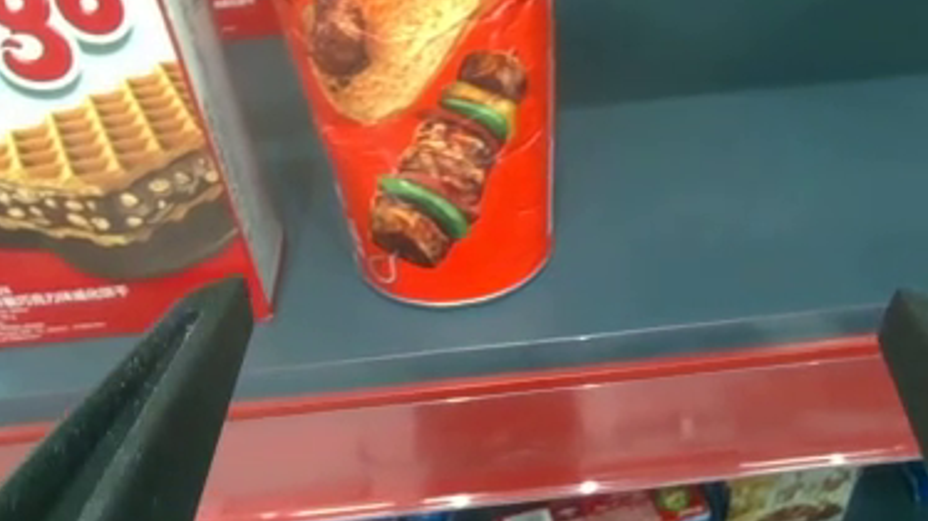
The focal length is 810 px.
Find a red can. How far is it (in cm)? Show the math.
Pixel: (428, 100)
Endpoints: (311, 102), (552, 102)
Size in pixels = 552 - 311 = 241 px
Actual size ≈ 6.5 cm
Distance = focal length × actual size / size in pixels = 810 × 6.5 / 241 = 21.8 cm
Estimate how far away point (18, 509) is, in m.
0.08
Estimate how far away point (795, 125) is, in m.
0.31
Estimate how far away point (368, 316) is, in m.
0.24
